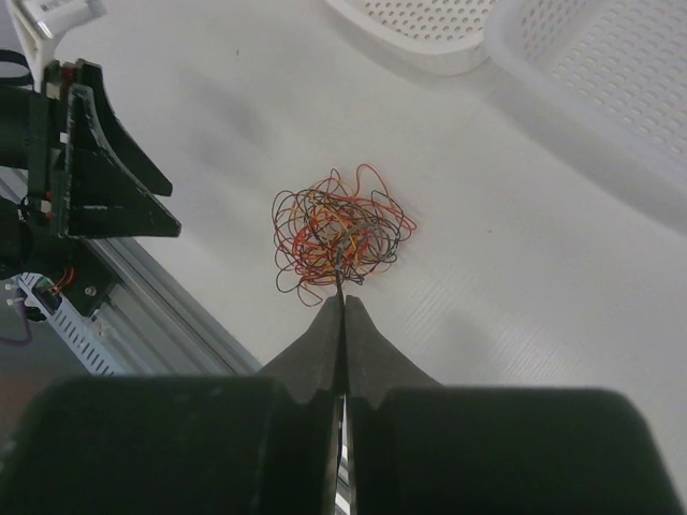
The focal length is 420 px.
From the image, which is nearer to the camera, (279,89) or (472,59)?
(472,59)

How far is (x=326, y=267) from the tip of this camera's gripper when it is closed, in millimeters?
315

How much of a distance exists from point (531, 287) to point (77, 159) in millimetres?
391

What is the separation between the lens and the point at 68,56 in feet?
2.025

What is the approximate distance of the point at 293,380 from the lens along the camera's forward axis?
79mm

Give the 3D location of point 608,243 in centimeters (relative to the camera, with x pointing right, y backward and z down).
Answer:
(24.3, -40.1, -1.0)

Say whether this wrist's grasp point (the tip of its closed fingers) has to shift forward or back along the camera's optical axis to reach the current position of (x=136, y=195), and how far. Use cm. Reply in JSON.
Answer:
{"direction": "forward", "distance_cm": 16.0}

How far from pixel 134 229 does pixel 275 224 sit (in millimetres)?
191

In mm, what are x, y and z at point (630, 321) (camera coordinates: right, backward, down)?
(255, -386, 62)

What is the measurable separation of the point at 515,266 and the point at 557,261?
0.038 metres

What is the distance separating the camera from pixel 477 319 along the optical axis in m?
0.419

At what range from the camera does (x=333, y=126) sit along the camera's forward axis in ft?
1.612

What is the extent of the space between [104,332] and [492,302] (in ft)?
1.551

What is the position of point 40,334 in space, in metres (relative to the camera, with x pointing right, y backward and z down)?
(-0.424, -0.572, 0.111)

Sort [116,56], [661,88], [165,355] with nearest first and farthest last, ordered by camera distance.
[661,88] < [165,355] < [116,56]

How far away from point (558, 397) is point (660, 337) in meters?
0.435

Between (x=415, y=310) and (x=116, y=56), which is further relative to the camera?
(x=116, y=56)

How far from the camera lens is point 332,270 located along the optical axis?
1.515 feet

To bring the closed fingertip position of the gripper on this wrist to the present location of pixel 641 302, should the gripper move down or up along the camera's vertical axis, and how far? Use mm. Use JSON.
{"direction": "down", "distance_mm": 27}

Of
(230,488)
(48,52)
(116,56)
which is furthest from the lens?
(116,56)

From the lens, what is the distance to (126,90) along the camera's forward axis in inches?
22.70

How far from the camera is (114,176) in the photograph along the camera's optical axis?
0.296m

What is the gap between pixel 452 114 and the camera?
45.8 centimetres

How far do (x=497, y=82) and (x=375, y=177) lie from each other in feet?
0.528

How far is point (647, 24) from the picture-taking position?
0.417 m

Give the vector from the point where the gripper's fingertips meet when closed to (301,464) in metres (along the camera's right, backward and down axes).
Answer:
(-0.005, 0.098, 0.008)

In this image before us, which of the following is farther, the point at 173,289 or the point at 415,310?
the point at 173,289
